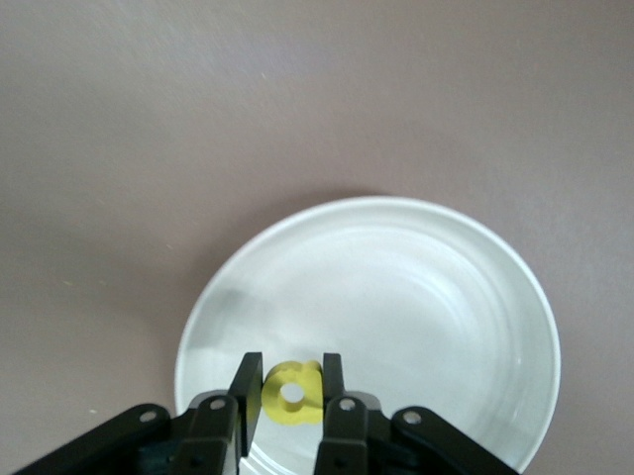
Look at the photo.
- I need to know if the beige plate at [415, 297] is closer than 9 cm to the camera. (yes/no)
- No
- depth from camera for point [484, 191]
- About 20.6 cm from the camera.
